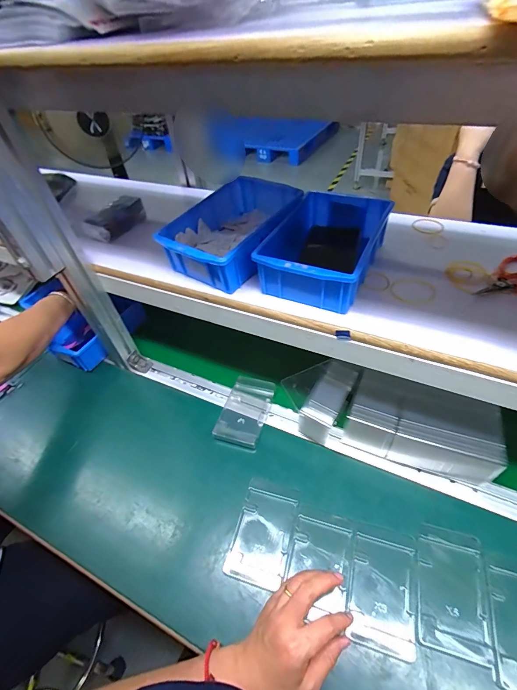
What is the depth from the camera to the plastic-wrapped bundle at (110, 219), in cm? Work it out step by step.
Opposite edges: (87, 236), (141, 201)
Real size across the view ≈ 11.9 cm
Apparent size = √((141 - 87)² + (236 - 201)²) = 64 px
Focal length ≈ 330 px
Depth = focal length × real size / apparent size = 330 × 11.9 / 64 = 61.4 cm
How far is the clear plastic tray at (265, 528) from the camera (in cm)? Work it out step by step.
Opposite edges: (284, 487), (251, 586)
Real size across the view ≈ 14.6 cm
Apparent size = √((284 - 251)² + (586 - 487)²) = 104 px
Depth = focal length × real size / apparent size = 330 × 14.6 / 104 = 46.3 cm
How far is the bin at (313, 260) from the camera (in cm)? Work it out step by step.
Opposite edges: (254, 251), (364, 280)
Real size across the view ≈ 16.0 cm
Apparent size = √((364 - 254)² + (280 - 251)²) = 114 px
Depth = focal length × real size / apparent size = 330 × 16.0 / 114 = 46.3 cm
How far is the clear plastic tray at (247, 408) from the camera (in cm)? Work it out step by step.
Opposite edges: (258, 379), (232, 444)
Real size across the view ≈ 12.6 cm
Apparent size = √((258 - 232)² + (444 - 379)²) = 70 px
Depth = focal length × real size / apparent size = 330 × 12.6 / 70 = 59.4 cm
